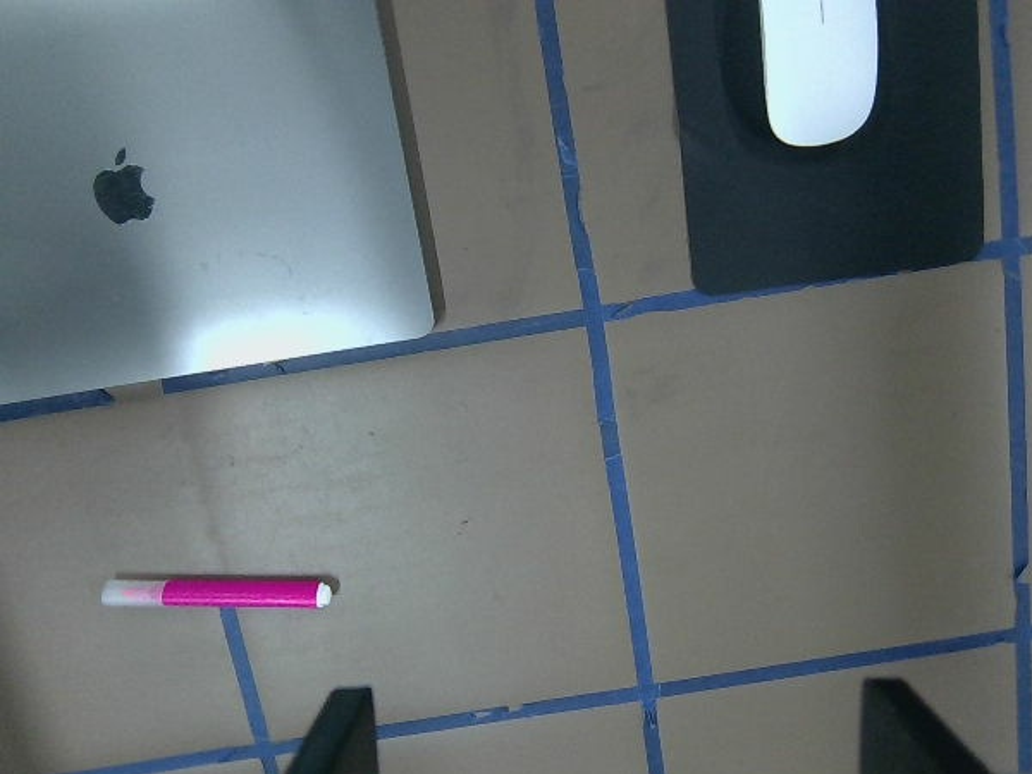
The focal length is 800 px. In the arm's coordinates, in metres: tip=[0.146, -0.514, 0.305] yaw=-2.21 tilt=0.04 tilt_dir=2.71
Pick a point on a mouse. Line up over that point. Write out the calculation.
Mouse: pixel (819, 43)
Going straight down, the gripper lands at: (571, 434)
Offset right in the picture ≈ 0.127 m
Offset up in the picture ≈ 0.203 m
Picture right, in the arm's axes = (cos(yaw), sin(yaw)) = (cos(-2.21), sin(-2.21)) = (-0.597, -0.803)
Picture up, in the arm's axes = (-sin(yaw), cos(yaw)) = (0.803, -0.597)
Move = offset right * picture right + offset up * picture up = 0.127 * (-0.597, -0.803) + 0.203 * (0.803, -0.597) = (0.087, -0.223) m
New position = tip + move = (0.146, -0.514) + (0.087, -0.223) = (0.233, -0.737) m
Length of the move = sqrt(0.087^2 + (-0.223)^2) = 0.239 m
Lined up before the move (within 0.02 m)? 0.239 >= 0.02, so no
